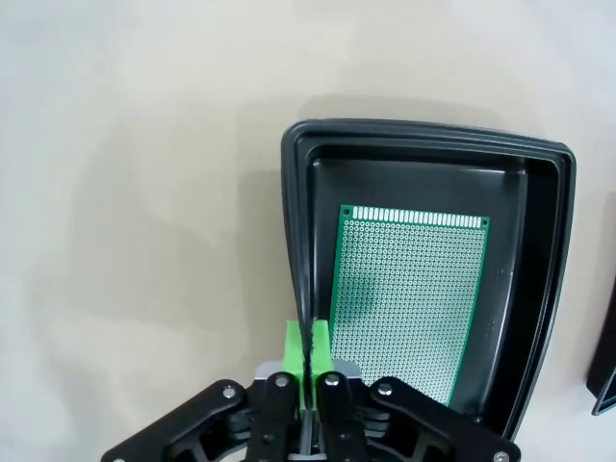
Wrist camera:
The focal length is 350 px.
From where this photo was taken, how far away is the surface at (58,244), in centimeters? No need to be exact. It's about 15 cm away.
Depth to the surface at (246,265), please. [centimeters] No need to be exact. 16 cm, roughly.
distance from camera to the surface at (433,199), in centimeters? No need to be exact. It's 16 cm away.
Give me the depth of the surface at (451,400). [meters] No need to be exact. About 0.19 m from the camera.
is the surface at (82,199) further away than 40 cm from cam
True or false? False.
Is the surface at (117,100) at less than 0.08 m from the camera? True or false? False.
